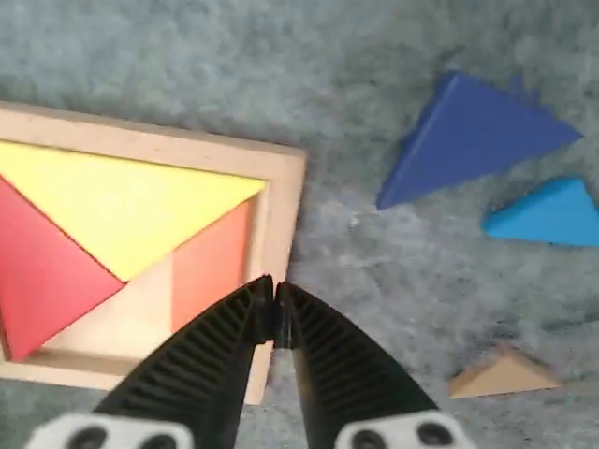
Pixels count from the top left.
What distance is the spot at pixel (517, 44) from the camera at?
Around 12.5 cm.
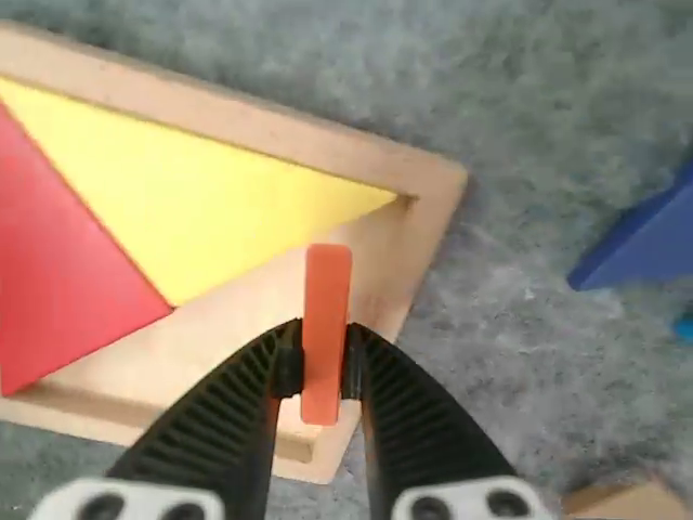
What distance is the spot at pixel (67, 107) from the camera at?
Around 11.1 cm.
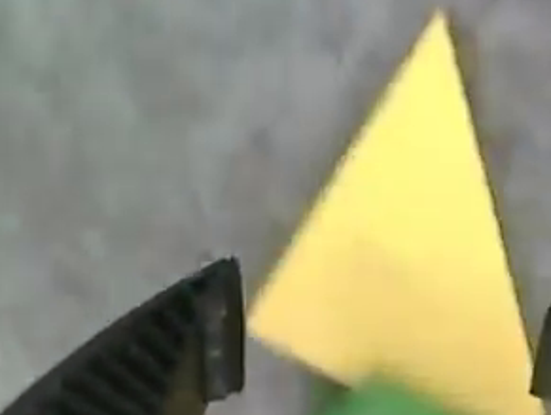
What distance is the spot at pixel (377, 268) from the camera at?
Around 15.7 cm.
